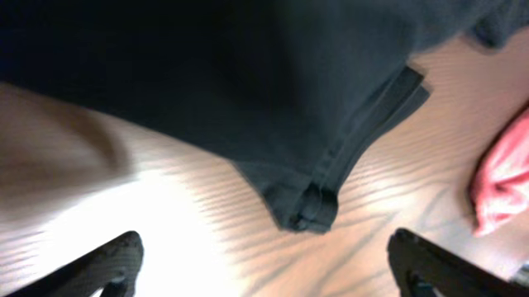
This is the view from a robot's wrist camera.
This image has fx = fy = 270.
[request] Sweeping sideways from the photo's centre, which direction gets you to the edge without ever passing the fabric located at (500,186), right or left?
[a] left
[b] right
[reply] [a]
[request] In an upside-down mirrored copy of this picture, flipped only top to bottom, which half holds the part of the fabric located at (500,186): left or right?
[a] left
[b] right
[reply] [b]
